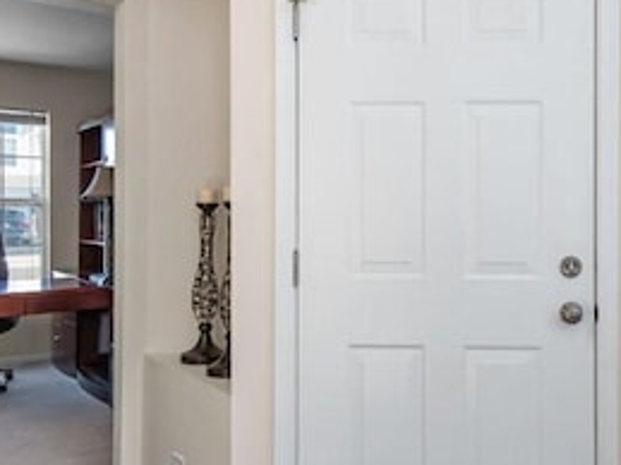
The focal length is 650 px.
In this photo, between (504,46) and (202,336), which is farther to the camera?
(202,336)

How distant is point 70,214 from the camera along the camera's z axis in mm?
6139

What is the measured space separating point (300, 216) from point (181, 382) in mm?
877

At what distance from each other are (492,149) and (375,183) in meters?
0.37

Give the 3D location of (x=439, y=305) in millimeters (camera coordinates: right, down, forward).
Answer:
(408, 224, 1963)

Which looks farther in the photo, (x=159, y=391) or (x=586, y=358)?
(x=159, y=391)

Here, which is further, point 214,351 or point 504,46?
point 214,351

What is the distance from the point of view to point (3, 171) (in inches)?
236

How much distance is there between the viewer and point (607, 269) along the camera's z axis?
1.80 m

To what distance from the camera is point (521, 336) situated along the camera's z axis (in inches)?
74.6

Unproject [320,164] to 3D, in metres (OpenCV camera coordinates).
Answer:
(0.05, -0.21, 2.07)

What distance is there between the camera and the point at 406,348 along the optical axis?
6.57ft

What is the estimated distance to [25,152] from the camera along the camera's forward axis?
6.05 m

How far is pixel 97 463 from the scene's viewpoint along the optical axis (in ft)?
11.5

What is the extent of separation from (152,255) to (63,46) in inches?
114

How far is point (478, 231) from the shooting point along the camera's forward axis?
1.93 meters

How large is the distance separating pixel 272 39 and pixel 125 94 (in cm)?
103

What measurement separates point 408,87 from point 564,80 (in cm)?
47

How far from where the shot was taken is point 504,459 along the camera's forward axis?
1922 mm

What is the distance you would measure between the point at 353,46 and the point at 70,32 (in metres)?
3.26

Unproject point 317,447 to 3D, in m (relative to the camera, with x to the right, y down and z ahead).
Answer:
(0.04, 0.67, 2.09)
